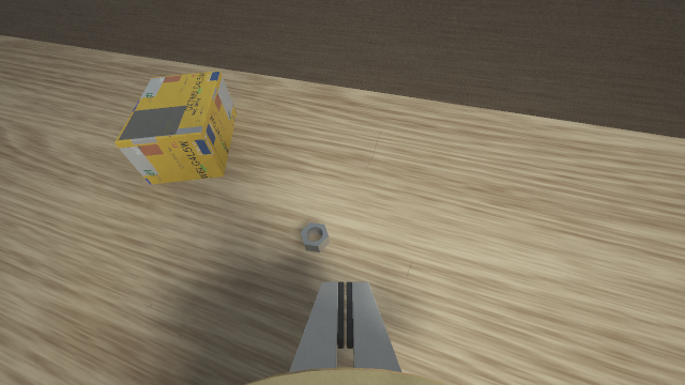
(1) Is moving up or moving down in the wrist cam view what aims the gripper at the box seen at (180,128)?
Solution: up
(2) Is moving up or moving down in the wrist cam view what aims the gripper at pixel (302,94)?
Solution: up
(3) Is moving up or moving down in the wrist cam view what aims the gripper at pixel (486,307)?
Solution: down
(4) need to line the fingers up with the nut seen at (311,231), which way, left or right?
Solution: left
(5) How far is the nut seen at (311,231) from me, looking through this camera? (Unit: millimeters) A rough figure will do.
Solution: approximately 197 millimetres
(6) Along the approach axis, how far is the box seen at (180,128) ahead of the jaws? (Unit: millimeters) A rough figure will do.
Solution: approximately 113 millimetres
(7) How far is it from the fingertips to pixel (600,268)? (Unit: millimeters) A rough figure will do.
Solution: approximately 157 millimetres
